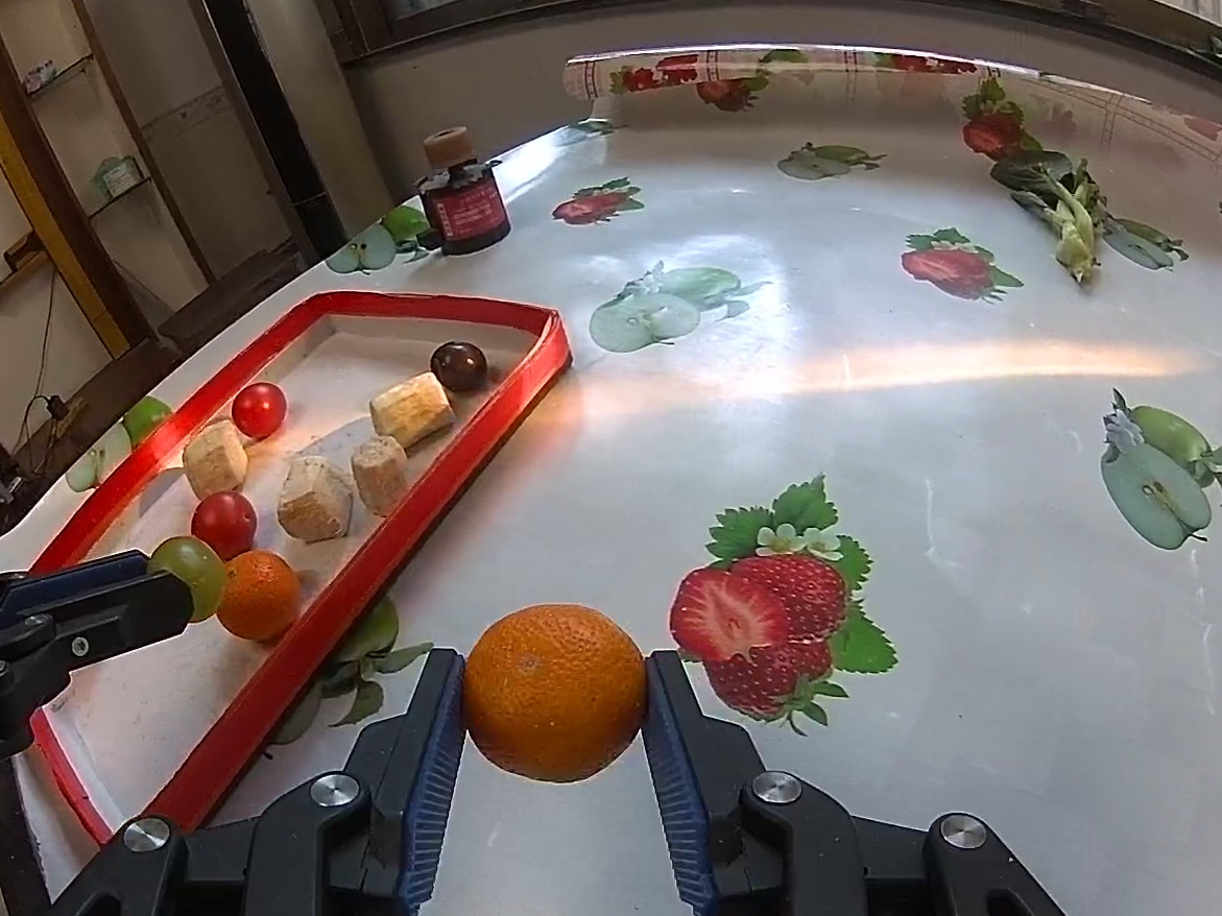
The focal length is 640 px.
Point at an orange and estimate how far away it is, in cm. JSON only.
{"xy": [552, 680], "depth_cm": 10.8}
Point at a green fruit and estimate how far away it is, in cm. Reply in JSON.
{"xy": [146, 412], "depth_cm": 38.5}
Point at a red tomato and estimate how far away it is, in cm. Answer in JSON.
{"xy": [221, 521], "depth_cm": 26.3}
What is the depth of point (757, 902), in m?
0.07
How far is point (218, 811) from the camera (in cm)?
19.2
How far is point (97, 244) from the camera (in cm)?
151.7
